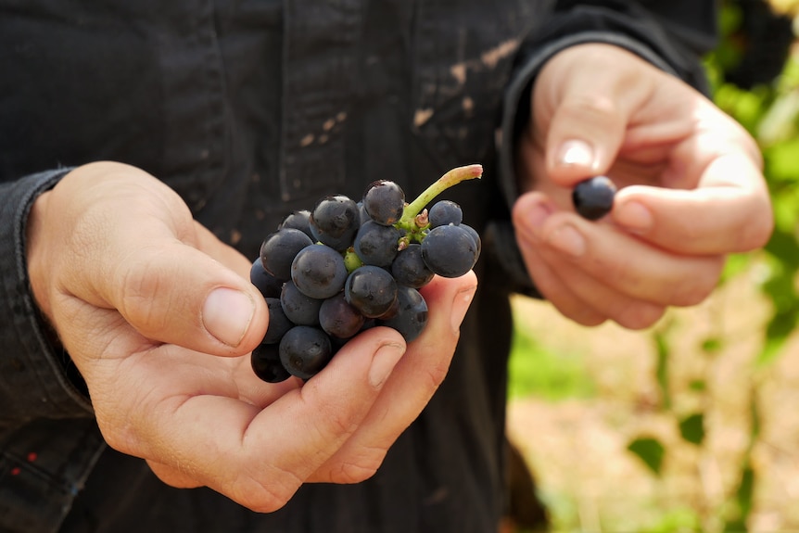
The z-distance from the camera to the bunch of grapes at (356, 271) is 11.7 inches.
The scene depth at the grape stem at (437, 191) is 11.7 inches.
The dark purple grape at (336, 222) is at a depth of 11.7 inches.
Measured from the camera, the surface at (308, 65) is 15.6 inches away.
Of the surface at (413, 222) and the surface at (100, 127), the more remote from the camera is the surface at (100, 127).
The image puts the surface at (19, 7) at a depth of 13.9 inches.
